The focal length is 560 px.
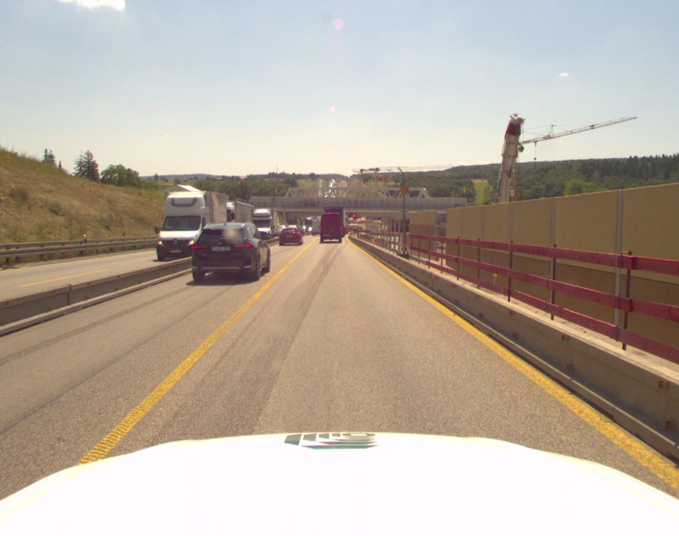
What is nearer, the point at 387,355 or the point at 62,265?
the point at 387,355

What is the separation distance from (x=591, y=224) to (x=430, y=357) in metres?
14.4

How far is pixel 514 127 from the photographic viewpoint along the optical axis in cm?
4297

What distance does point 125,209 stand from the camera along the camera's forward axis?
2125 inches

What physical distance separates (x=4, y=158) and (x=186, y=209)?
85.7ft

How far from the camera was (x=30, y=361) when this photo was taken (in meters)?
6.38

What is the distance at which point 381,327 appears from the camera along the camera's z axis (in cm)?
821

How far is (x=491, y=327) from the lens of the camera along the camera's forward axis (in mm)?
7639

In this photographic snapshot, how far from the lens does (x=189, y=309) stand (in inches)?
400

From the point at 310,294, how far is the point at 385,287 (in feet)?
7.27

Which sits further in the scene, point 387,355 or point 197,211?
point 197,211

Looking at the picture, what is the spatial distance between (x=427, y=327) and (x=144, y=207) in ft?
197

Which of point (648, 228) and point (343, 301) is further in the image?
point (648, 228)

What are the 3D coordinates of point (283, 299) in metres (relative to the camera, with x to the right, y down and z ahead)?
(-1.18, 0.62, 11.57)

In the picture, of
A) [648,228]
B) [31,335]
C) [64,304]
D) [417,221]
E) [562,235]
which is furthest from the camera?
[417,221]

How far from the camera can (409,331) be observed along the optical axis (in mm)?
8003

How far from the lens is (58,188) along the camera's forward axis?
45954mm

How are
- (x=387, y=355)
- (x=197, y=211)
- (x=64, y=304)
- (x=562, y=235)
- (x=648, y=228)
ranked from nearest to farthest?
(x=387, y=355) < (x=64, y=304) < (x=648, y=228) < (x=562, y=235) < (x=197, y=211)

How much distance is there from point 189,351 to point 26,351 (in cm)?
207

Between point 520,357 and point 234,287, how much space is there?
8.86m

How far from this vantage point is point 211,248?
14281mm

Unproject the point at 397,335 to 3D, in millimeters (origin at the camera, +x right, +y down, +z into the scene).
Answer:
(758, 887, 7615)

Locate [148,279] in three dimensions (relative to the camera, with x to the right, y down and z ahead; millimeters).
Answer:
(-4961, 283, 14214)
